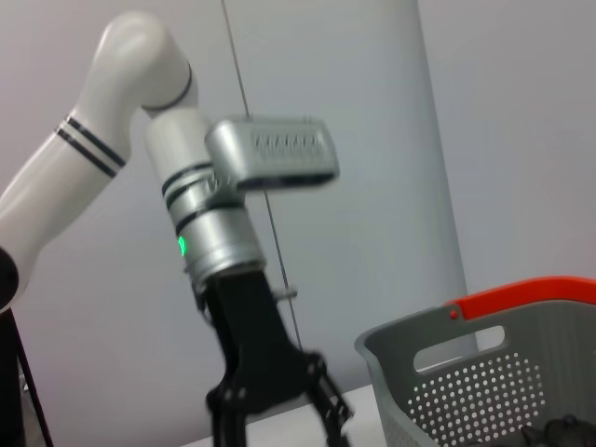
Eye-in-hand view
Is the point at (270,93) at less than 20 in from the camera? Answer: No.
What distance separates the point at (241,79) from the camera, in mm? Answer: 797
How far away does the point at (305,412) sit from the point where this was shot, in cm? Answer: 83.4
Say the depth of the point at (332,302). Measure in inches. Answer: 35.1
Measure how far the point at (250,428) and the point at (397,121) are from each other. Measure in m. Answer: 0.504
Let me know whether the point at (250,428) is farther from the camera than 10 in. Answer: Yes.
